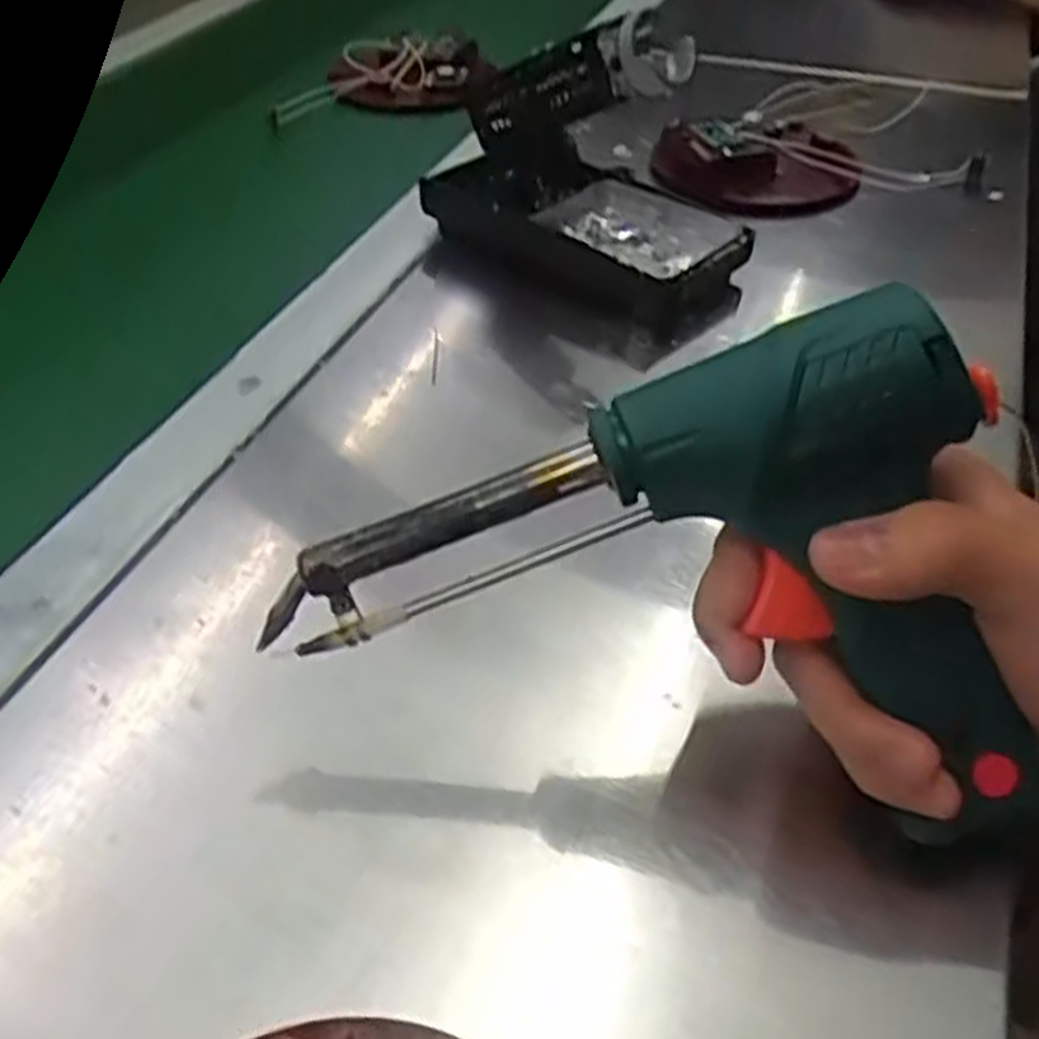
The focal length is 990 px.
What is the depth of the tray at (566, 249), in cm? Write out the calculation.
Edge pixels: (419, 180), (723, 300)
Physical span ≈ 17.0 cm
Span in pixels = sqrt((723 - 419)^2 + (300 - 180)^2) = 327 px
Depth = focal length * physical span / span in pixels = 990 * 17.0 / 327 = 51.5 cm
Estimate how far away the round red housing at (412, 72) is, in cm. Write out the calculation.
Edge pixels: (326, 75), (497, 71)
Physical span ≈ 12.2 cm
Span in pixels = sqrt((497 - 326)^2 + (75 - 71)^2) = 171 px
Depth = focal length * physical span / span in pixels = 990 * 12.2 / 171 = 70.6 cm
